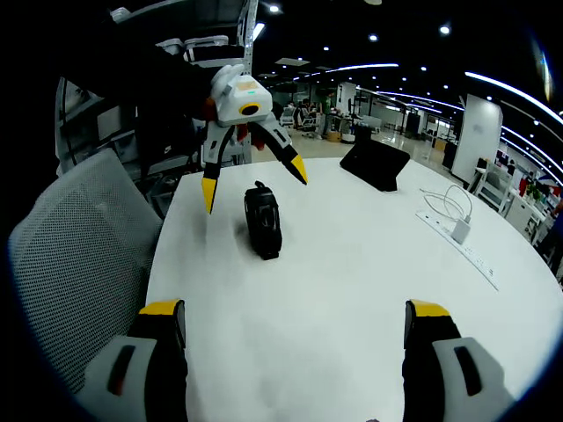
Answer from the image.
Which of the spot at pixel x=397, y=93 and the spot at pixel x=130, y=209 is at the front, depth-wise? Format: JSON
Answer: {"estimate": "spot at pixel x=130, y=209"}
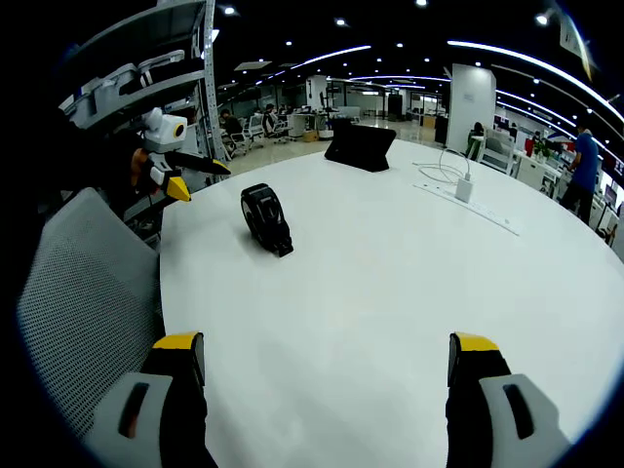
Which of the spot at pixel x=438, y=167 and the spot at pixel x=341, y=414 is at the front, depth-wise? Format: JSON
Answer: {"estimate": "spot at pixel x=341, y=414"}
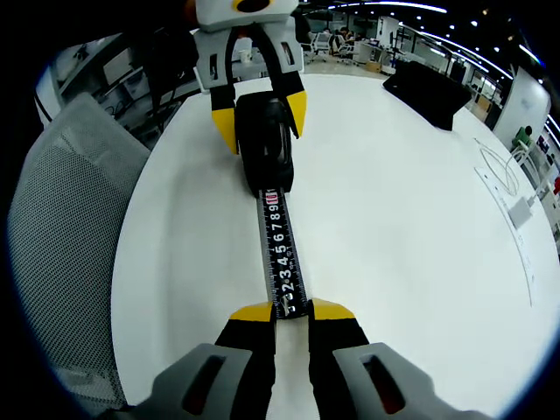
Which of the spot at pixel x=150, y=328 and the spot at pixel x=388, y=203 is at the front, depth-wise? Format: JSON
Answer: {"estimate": "spot at pixel x=150, y=328"}
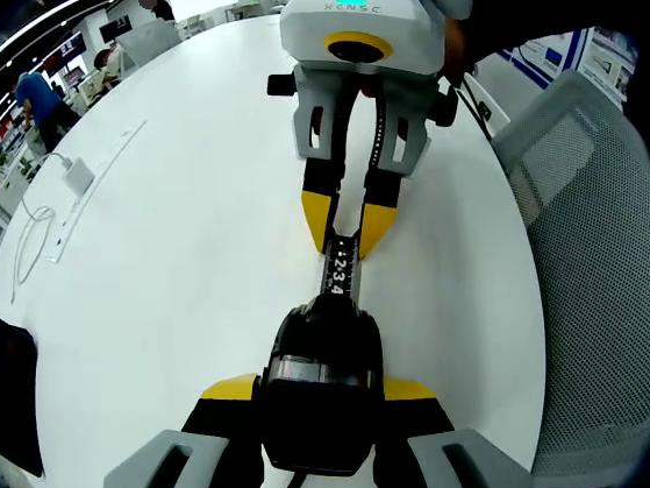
Which of the spot at pixel x=165, y=155 and the spot at pixel x=413, y=277 is at the front, depth-wise? Format: JSON
Answer: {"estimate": "spot at pixel x=413, y=277"}
